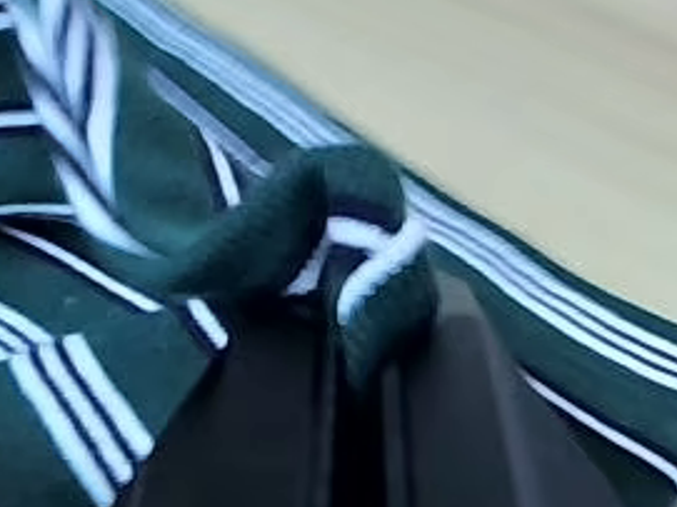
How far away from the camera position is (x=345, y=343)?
7.2cm

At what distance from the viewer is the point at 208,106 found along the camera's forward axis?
0.188 m

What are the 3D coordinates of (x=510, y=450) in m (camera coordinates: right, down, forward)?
(0.015, 0.017, 0.065)

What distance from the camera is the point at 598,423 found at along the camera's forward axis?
0.132 meters

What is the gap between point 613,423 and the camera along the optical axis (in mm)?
132

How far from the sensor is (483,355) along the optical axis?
72mm

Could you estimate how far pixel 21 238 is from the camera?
0.155 m

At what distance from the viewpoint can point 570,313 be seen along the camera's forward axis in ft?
0.474

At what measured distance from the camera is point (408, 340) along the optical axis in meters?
0.073

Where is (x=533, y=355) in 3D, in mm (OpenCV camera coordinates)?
(36, 19, 139)

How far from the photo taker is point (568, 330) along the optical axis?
0.142 metres
